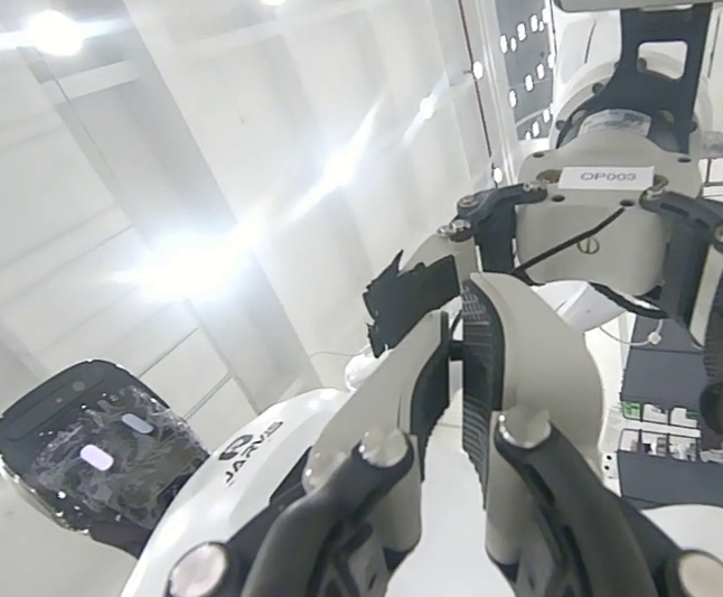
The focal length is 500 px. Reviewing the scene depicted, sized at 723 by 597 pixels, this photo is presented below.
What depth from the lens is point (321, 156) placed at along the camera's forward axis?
6.053 meters

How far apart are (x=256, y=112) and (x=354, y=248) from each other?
74.15 inches

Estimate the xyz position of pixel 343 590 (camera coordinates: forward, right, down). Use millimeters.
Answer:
(74, -2, 43)

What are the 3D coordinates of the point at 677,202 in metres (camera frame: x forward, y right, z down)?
(0.158, 0.112, -0.034)

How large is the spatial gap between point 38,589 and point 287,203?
13.309ft

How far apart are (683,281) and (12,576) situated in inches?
218.95

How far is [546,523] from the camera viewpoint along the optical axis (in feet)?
0.235

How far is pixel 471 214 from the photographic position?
191 mm

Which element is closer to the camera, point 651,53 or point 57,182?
point 651,53

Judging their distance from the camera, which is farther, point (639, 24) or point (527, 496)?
point (639, 24)

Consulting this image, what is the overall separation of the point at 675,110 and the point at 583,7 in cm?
8.0

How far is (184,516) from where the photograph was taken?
0.452 m

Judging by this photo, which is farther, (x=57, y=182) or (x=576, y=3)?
(x=57, y=182)

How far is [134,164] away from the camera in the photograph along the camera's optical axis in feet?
16.635

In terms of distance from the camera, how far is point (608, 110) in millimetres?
209

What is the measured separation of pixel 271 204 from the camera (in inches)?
225.39

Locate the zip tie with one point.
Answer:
(578, 239)

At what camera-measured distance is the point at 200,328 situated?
550.1 centimetres
